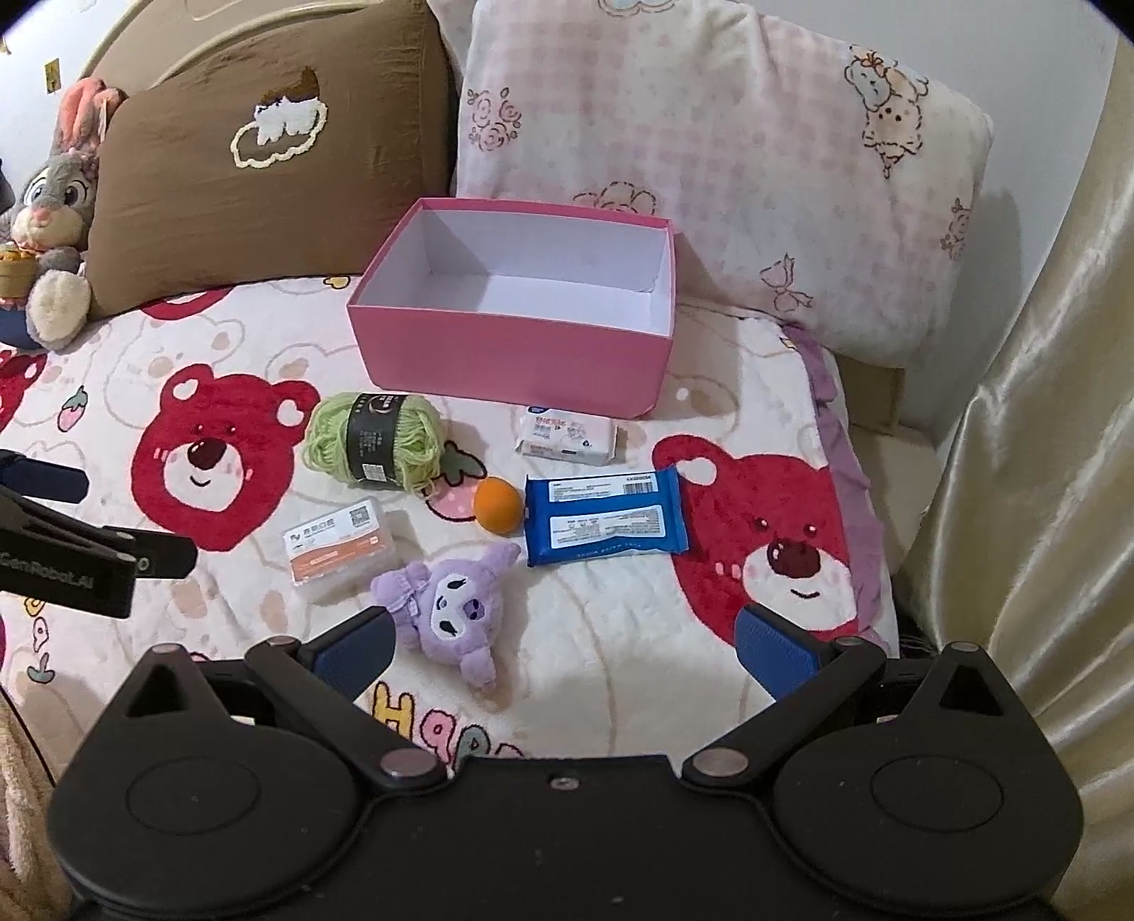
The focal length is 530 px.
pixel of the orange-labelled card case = (340, 549)
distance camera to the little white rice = can't see any little white rice
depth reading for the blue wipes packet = 41.8 cm
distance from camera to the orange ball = 41.6 cm
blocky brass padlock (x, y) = not found
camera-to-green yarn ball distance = 41.1 cm
